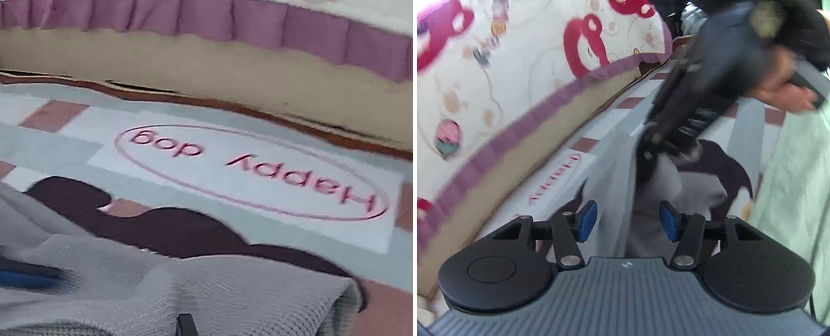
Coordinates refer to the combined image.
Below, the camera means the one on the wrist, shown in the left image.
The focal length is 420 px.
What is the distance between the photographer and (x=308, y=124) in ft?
1.45

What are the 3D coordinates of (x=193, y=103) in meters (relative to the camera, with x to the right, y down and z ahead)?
(-0.014, -0.073, 0.484)

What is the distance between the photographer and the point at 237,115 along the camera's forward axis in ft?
1.51

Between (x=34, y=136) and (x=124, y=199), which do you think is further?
(x=34, y=136)

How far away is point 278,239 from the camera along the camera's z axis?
1.058 feet

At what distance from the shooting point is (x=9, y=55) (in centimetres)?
59.5

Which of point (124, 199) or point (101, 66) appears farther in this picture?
point (101, 66)

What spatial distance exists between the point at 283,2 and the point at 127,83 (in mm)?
233

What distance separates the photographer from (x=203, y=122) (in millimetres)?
452

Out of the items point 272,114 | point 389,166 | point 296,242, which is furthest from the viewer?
point 272,114

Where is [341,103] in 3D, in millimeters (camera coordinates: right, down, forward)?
(135, -67, 413)

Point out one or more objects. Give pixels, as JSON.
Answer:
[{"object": "grey garment", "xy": [229, 297]}]

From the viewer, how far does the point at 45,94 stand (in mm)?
542

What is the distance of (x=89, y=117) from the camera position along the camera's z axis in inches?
18.85

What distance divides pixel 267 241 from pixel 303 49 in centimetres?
19.5

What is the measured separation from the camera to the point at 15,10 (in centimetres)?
53.6

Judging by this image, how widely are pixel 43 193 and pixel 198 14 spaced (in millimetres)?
238

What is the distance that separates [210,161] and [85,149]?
0.13 meters
